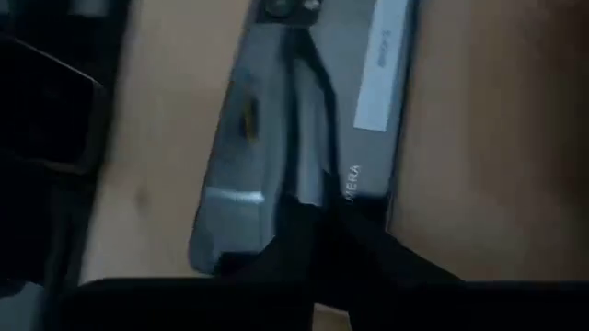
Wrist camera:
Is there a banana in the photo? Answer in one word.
No
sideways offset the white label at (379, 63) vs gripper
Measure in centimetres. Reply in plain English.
Measured left/right from the fingertips, the white label at (379, 63) sits 2.0 centimetres to the right.
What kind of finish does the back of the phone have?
Glossy and reflective
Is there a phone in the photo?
Yes, a phone is lying on the brown surface.
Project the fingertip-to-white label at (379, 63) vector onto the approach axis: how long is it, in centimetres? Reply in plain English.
To be level with the white label at (379, 63), the gripper must still advance 2.1 centimetres.
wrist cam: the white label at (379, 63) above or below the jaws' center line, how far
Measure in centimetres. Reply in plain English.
From the hand camera's perspective, the white label at (379, 63) is offset from the gripper centerline by 5.3 centimetres up.
